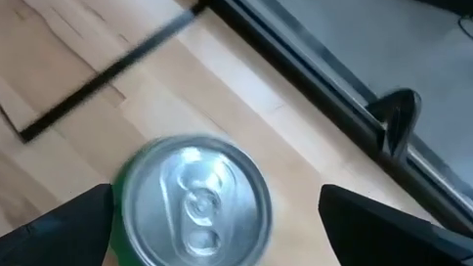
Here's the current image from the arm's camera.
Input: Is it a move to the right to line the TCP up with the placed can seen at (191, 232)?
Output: no
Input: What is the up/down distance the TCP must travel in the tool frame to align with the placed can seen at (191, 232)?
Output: The placed can seen at (191, 232) is 0.008 metres down.
